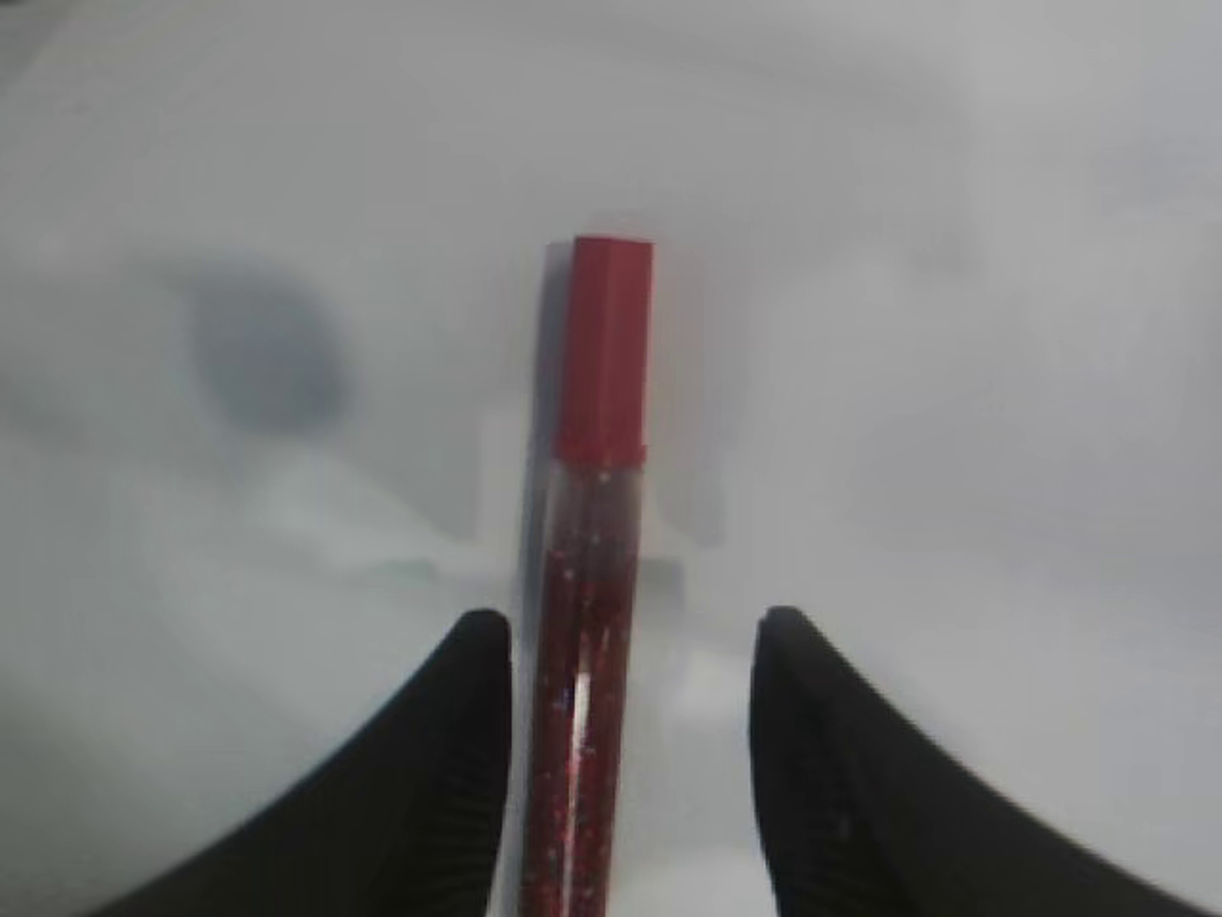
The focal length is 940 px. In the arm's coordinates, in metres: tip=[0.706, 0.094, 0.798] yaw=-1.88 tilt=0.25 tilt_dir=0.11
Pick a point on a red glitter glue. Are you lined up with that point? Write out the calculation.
Red glitter glue: pixel (596, 575)
Spot straight below the gripper: (642, 613)
Gap right in the image ≈ -0.006 m
Gap up in the image ≈ 0.006 m
Image right, in the arm's axes = (cos(yaw), sin(yaw)) = (cos(-1.88), sin(-1.88)) = (-0.304, -0.953)
Image up, in the arm's axes = (-sin(yaw), cos(yaw)) = (0.953, -0.304)
Move = gap right × image right + gap up × image up = -0.006 × (-0.304, -0.953) + 0.006 × (0.953, -0.304) = (0.008, 0.004) m
New position = tip + move = (0.706, 0.094) + (0.008, 0.004) = (0.714, 0.098) m
Distance to move = √(0.008² + 0.004²) = 0.009 m
Lined up (within 0.02 m)? 0.009 < 0.02, so yes
